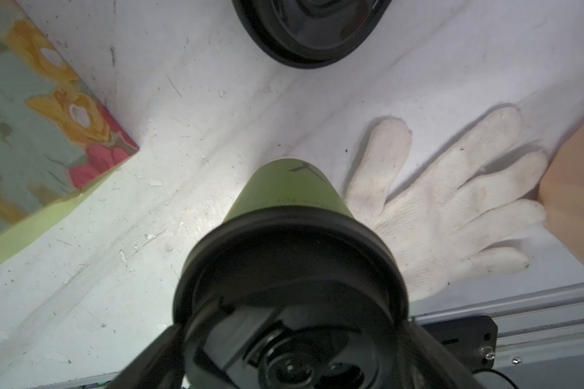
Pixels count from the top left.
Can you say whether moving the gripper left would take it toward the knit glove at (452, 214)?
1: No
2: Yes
1
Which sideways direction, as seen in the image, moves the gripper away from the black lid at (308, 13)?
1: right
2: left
2
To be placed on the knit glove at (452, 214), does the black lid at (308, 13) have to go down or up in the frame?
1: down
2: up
1
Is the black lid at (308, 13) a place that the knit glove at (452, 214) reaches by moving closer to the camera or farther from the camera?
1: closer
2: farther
1
